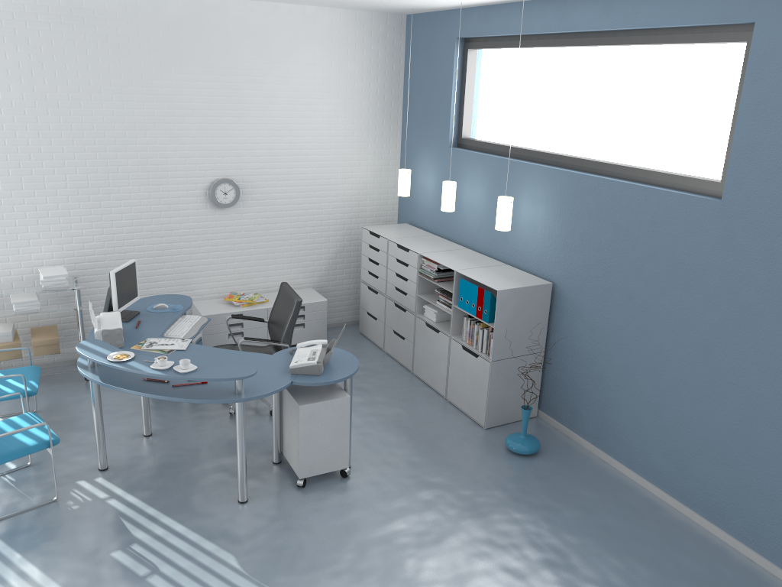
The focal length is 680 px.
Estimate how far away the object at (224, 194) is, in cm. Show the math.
Edges: (209, 193), (240, 193)
Actual size ≈ 28.9 cm
Size in pixels = 240 − 209 = 31 px
Distance = focal length × actual size ÷ size in pixels = 680 × 28.9 ÷ 31 = 633.9 cm
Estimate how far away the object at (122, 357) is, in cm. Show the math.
Edges: (107, 357), (134, 355)
Actual size ≈ 17.0 cm
Size in pixels = √((134 − 107)² + (357 − 355)²) = 27 px
Distance = focal length × actual size ÷ size in pixels = 680 × 17.0 ÷ 27 = 428.1 cm
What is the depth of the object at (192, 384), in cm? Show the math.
Edges: (172, 385), (207, 381)
Actual size ≈ 21.9 cm
Size in pixels = √((207 − 172)² + (385 − 381)²) = 35 px
Distance = focal length × actual size ÷ size in pixels = 680 × 21.9 ÷ 35 = 425.5 cm
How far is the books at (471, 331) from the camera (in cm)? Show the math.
Edges: (471, 318), (470, 345)
Actual size ≈ 21.6 cm
Size in pixels = √((471 − 470)² + (345 − 318)²) = 27 px
Distance = focal length × actual size ÷ size in pixels = 680 × 21.6 ÷ 27 = 544.0 cm
